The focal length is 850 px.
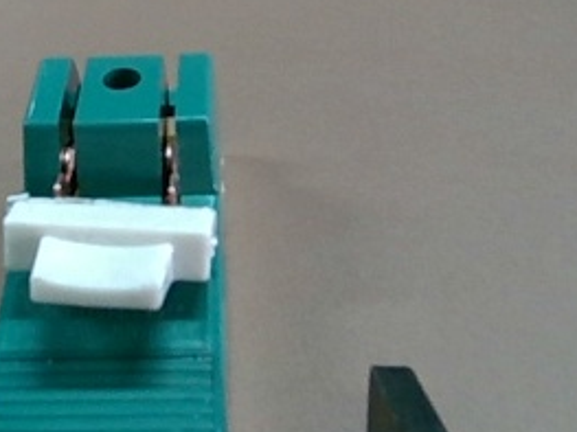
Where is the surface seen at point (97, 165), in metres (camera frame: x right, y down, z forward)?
(-0.041, -0.011, 0.179)

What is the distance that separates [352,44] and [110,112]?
0.131m

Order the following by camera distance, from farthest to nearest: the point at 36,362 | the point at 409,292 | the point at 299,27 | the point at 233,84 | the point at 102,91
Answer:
the point at 299,27 → the point at 233,84 → the point at 409,292 → the point at 102,91 → the point at 36,362

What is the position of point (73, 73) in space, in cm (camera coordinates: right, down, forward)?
(-5.1, -3.3, 19.4)

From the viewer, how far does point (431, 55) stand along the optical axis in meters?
0.284

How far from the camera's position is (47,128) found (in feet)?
0.575

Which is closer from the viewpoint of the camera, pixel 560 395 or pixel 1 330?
pixel 1 330

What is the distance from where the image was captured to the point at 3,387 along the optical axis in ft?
0.490

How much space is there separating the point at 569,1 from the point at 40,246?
23.5 centimetres

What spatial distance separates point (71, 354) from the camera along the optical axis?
15.5 centimetres

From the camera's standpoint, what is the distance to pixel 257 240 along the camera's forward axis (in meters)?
0.220

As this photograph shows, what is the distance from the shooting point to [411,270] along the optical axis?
214mm

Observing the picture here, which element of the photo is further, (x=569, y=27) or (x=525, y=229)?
(x=569, y=27)

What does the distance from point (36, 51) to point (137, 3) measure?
46 millimetres

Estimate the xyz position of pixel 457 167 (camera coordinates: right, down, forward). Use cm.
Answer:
(4.6, -1.4, 24.2)

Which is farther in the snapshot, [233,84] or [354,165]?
[233,84]

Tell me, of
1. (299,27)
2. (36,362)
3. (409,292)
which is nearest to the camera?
(36,362)

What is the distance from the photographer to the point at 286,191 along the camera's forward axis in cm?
23.3

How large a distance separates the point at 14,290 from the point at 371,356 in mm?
79

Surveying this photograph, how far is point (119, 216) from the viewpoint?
6.07 inches

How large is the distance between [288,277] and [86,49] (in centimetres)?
12.4

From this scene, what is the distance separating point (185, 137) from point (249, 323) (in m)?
0.048

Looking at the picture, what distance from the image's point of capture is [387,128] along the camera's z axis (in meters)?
0.255
